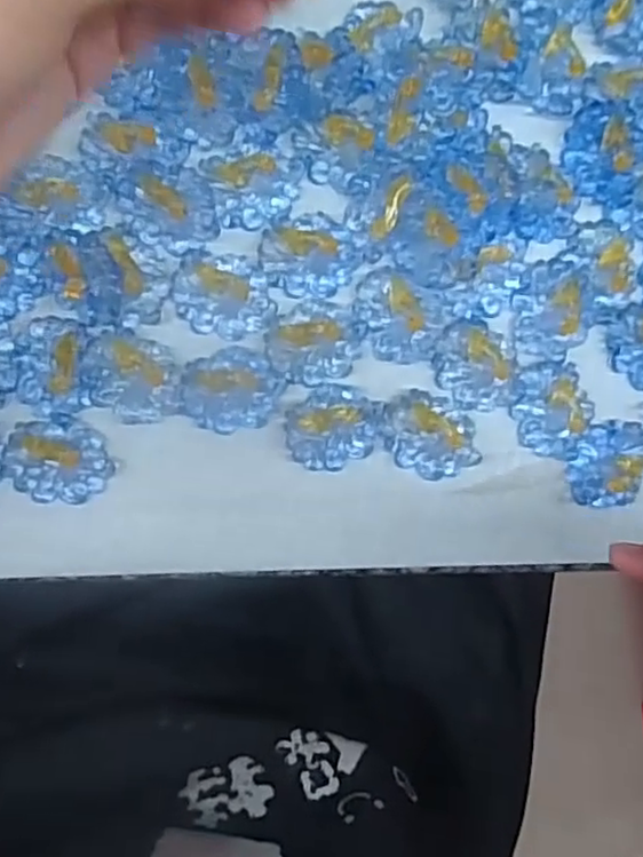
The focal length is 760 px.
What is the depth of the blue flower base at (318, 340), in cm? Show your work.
Edges: (264, 343), (360, 343)
Real size ≈ 3.5 cm
Apparent size = 360 − 264 = 96 px
Depth = focal length × real size ÷ apparent size = 760 × 3.5 ÷ 96 = 27.7 cm
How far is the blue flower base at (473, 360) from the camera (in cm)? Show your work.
Edges: (472, 320), (472, 410)
Real size ≈ 3.4 cm
Apparent size = 410 − 320 = 90 px
Depth = focal length × real size ÷ apparent size = 760 × 3.4 ÷ 90 = 28.7 cm
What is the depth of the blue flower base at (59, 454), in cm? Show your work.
Edges: (3, 463), (116, 464)
Real size ≈ 4.1 cm
Apparent size = √((116 − 3)² + (464 − 463)²) = 113 px
Depth = focal length × real size ÷ apparent size = 760 × 4.1 ÷ 113 = 27.6 cm
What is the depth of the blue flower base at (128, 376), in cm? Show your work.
Edges: (78, 373), (179, 373)
Real size ≈ 3.7 cm
Apparent size = 179 − 78 = 101 px
Depth = focal length × real size ÷ apparent size = 760 × 3.7 ÷ 101 = 27.8 cm
